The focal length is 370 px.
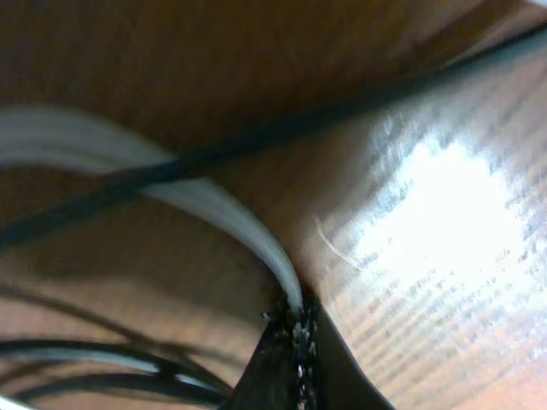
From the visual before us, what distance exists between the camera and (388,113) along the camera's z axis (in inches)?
2.55

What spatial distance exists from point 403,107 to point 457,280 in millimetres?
46

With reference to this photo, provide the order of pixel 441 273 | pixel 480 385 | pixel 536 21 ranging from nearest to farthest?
1. pixel 536 21
2. pixel 441 273
3. pixel 480 385

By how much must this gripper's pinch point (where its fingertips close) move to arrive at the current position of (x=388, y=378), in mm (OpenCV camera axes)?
(29, 16, 11)

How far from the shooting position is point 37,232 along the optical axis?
0.081 meters

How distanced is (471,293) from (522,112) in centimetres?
4.5

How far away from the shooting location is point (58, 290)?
0.090 meters

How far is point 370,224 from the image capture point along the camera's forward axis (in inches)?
3.05

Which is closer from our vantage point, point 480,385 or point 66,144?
point 66,144

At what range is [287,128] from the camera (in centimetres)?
6.7

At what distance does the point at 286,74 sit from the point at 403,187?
32 millimetres

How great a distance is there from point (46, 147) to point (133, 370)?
68mm

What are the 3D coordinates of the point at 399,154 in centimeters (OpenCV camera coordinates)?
(2.4, -1.0, 6.9)

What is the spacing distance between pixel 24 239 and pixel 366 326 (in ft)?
0.269

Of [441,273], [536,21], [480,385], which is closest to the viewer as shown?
[536,21]

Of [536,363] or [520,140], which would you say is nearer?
[520,140]

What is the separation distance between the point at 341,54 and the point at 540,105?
0.123ft

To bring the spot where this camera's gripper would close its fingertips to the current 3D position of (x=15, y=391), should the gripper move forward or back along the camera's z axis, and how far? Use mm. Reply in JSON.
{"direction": "forward", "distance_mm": 18}

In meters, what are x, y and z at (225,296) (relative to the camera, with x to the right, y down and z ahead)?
(-0.011, 0.022, 0.089)

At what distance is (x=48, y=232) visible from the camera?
8.1 centimetres

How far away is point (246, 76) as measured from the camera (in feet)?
0.205

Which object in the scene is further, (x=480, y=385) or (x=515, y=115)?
(x=480, y=385)

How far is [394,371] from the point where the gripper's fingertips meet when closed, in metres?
0.035

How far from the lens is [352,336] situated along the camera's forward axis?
0.096m

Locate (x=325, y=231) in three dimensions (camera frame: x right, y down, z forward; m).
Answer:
(0.011, 0.006, 0.079)

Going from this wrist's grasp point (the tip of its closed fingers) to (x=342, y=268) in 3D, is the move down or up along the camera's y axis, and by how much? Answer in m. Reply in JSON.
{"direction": "up", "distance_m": 0.020}

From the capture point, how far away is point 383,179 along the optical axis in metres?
0.072
